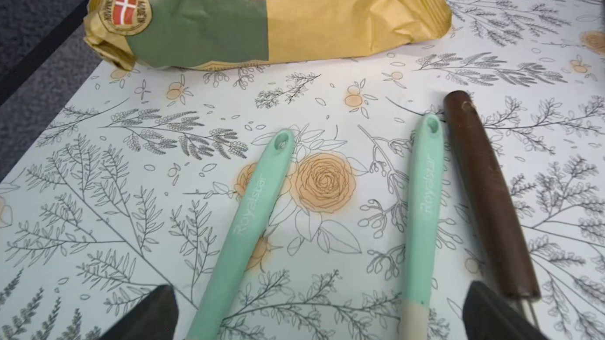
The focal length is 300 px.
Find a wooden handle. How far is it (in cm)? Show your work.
Location: (499, 227)
Endpoints: (455, 91), (521, 298)
Apparent size = sqrt((521 - 455)^2 + (298 - 91)^2) = 217 px
Physical size: about 11.3 cm
Depth = focal length * physical size / apparent size = 300 * 11.3 / 217 = 15.6 cm
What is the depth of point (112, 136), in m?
0.210
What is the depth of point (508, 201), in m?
0.151
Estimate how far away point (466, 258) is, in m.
0.155
